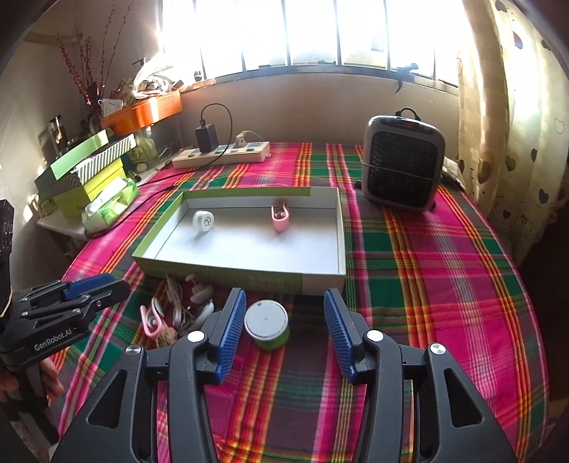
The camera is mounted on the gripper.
Which sits further from the lens, pixel x=288, y=373 or pixel x=196, y=261?
(a) pixel x=288, y=373
(b) pixel x=196, y=261
Answer:
(b) pixel x=196, y=261
Please report how much more distance separates the camera from pixel x=384, y=272 than from the green jar at x=267, y=329.
(a) 23.9 cm
(b) 46.5 cm
(c) 6.3 cm
(d) 12.3 cm
Answer:
(c) 6.3 cm
Work out how far pixel x=207, y=234 is from the camera's viewpoint.
(a) 60.2 cm
(b) 41.6 cm
(c) 28.8 cm
(d) 87.0 cm
Answer:
(c) 28.8 cm
Guess how far pixel x=394, y=314 is from the lens.
(a) 33.6 cm
(b) 18.0 cm
Answer:
(b) 18.0 cm
between pixel x=102, y=182 and pixel x=321, y=76 which is further from camera
(a) pixel x=321, y=76
(b) pixel x=102, y=182
Answer:
(a) pixel x=321, y=76
